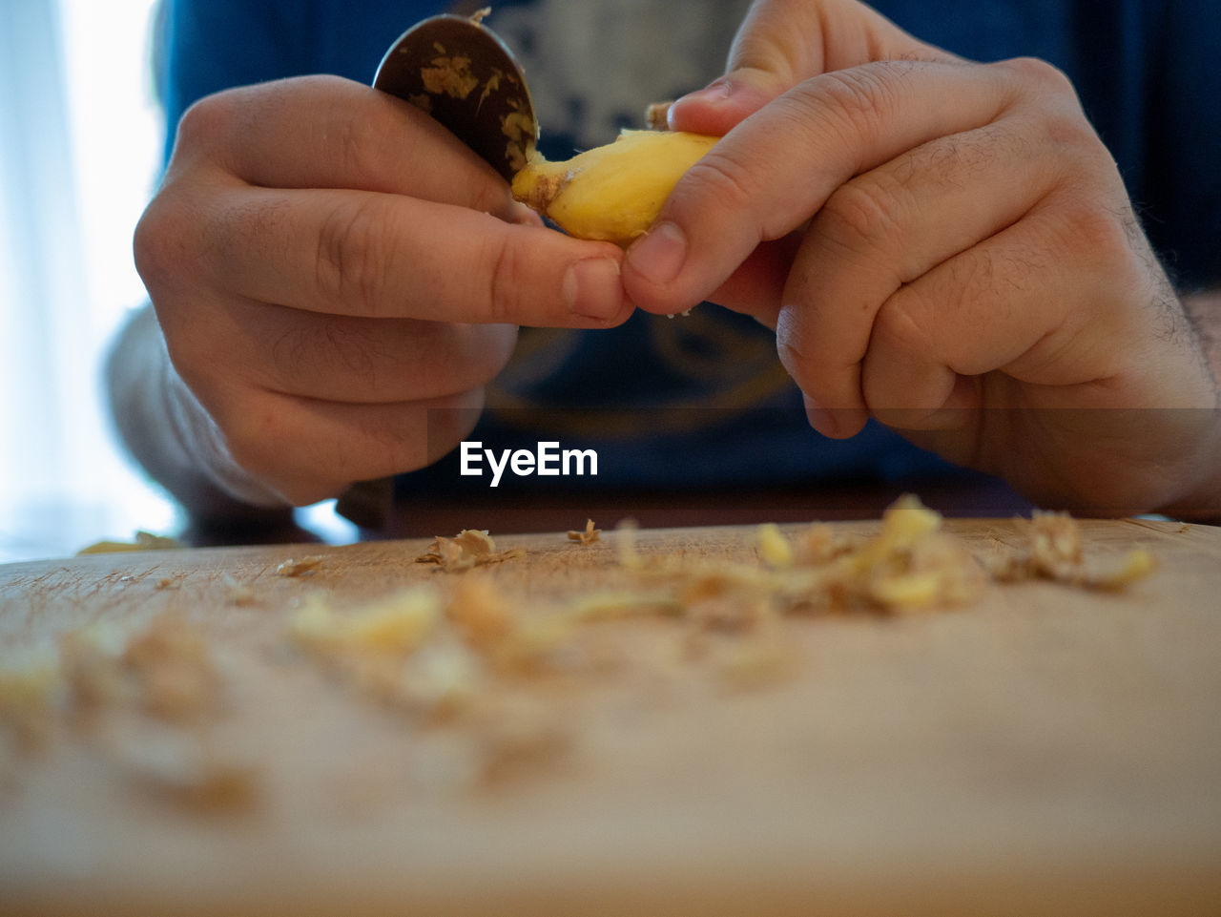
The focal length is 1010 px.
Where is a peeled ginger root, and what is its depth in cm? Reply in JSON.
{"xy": [610, 182], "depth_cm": 17.0}
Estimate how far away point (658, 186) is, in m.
0.171
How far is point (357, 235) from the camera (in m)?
0.172
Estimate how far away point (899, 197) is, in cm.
17.9
